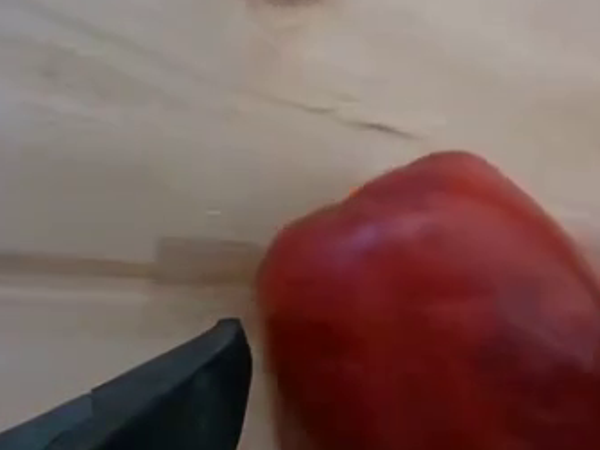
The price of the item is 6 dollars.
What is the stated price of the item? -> The stated price of the item is 6 dollars.
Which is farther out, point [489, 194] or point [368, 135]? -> The farther one is point [368, 135].
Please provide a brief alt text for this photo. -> Close view of a glossy red object on pale wood
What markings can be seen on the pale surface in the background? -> The pale surface bears faint grain lines and a few dark streaks.
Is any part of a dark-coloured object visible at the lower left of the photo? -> Yes, it is.
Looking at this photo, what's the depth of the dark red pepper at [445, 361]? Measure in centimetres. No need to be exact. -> Somewhere near 8 cm.
